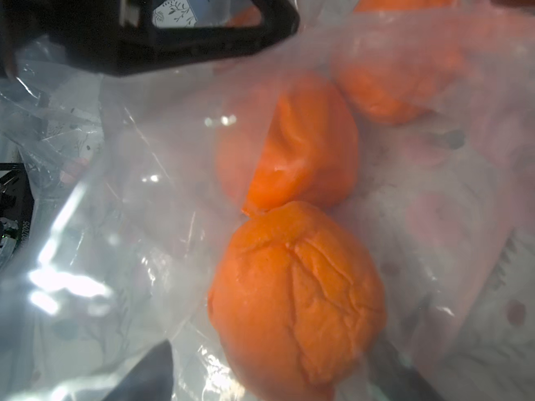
Input: In the wrist view, how should the gripper be shifted to sit in line with the orange at x=296, y=311? (Unit: inches)
Output: 0.2 right and 0.7 up
